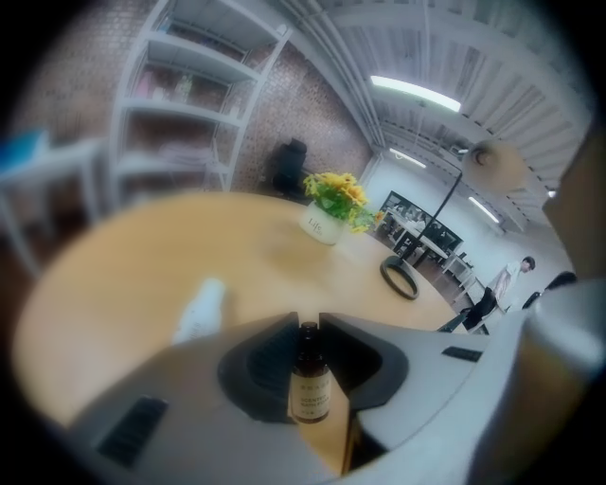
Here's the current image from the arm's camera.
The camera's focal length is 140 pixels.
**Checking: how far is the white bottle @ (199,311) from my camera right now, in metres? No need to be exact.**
0.1 meters

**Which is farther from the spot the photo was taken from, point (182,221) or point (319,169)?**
point (319,169)

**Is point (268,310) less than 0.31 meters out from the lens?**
yes

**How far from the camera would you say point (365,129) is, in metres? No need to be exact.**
3.4 meters

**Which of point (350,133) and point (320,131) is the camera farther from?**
point (350,133)

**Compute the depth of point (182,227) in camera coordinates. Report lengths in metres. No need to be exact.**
0.2 meters

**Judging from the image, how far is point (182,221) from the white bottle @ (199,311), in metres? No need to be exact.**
0.2 meters

